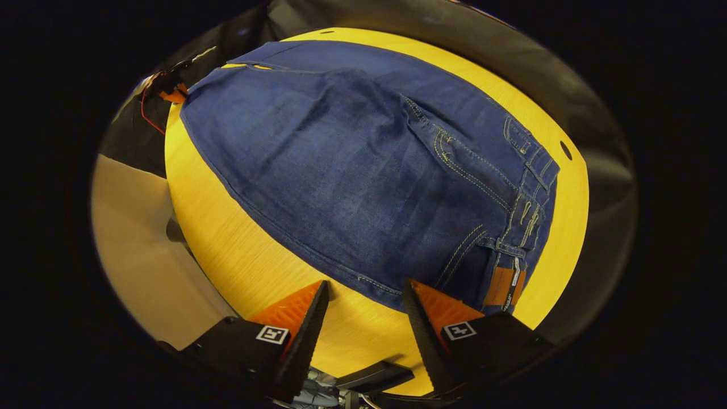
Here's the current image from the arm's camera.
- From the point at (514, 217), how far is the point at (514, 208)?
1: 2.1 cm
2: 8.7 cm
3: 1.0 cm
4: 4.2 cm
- 3
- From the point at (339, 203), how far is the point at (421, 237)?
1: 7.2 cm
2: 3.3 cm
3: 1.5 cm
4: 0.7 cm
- 1
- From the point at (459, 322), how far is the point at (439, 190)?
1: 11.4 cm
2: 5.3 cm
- 1
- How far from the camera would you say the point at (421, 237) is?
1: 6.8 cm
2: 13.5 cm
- 2
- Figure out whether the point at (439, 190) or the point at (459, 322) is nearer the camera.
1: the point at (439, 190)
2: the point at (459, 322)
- 2
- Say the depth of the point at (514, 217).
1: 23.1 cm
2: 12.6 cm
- 2
